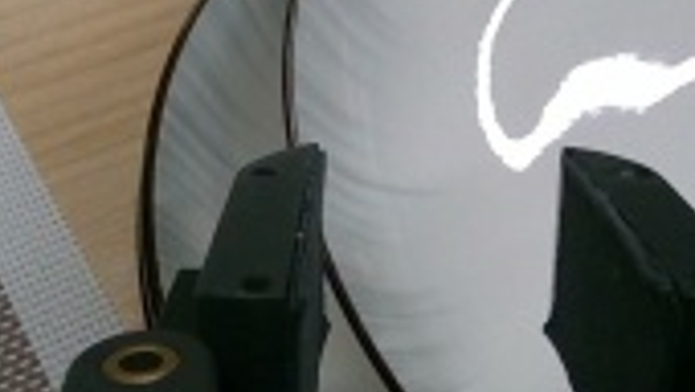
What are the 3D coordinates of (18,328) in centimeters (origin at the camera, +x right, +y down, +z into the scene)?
(-5.5, 2.2, 14.8)

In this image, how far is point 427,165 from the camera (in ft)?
0.536

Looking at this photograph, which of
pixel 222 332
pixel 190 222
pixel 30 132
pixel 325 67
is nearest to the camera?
pixel 222 332

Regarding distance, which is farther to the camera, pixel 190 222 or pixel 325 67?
pixel 325 67

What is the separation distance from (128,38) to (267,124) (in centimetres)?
6.6

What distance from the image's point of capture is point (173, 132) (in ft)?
0.388

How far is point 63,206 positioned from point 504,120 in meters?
0.086

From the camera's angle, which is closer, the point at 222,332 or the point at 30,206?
the point at 222,332

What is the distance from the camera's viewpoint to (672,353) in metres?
0.072

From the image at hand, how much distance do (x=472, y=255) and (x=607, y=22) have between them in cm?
6.5

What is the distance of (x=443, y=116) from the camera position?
169 mm

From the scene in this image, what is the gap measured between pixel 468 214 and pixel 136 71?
0.245 ft

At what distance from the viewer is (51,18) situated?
0.614 ft

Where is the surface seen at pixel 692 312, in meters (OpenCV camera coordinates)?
(0.028, 0.009, 0.070)

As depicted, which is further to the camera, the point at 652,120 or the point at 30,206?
the point at 652,120

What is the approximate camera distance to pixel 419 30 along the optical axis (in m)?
0.168

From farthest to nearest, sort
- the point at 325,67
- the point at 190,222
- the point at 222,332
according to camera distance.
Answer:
1. the point at 325,67
2. the point at 190,222
3. the point at 222,332

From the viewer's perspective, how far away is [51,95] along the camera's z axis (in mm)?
176

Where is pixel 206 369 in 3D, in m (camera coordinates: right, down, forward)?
(-0.011, 0.013, 0.067)

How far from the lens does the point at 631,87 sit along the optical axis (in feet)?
0.608

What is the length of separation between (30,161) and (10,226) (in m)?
0.014

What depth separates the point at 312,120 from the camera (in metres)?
0.139

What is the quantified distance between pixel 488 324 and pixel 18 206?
8.6 cm
